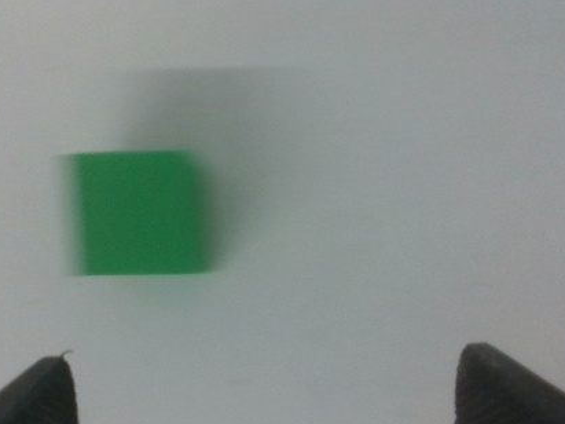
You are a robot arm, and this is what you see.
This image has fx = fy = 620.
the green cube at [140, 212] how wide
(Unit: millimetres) About 47 mm
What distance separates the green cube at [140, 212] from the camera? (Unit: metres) About 0.240 m
